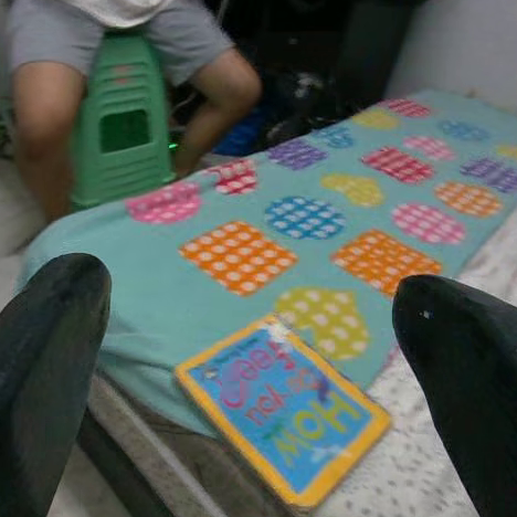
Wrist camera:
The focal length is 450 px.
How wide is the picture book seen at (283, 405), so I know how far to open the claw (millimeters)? Probably around 184 mm.
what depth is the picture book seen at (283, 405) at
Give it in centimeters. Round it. The depth is 47 cm.
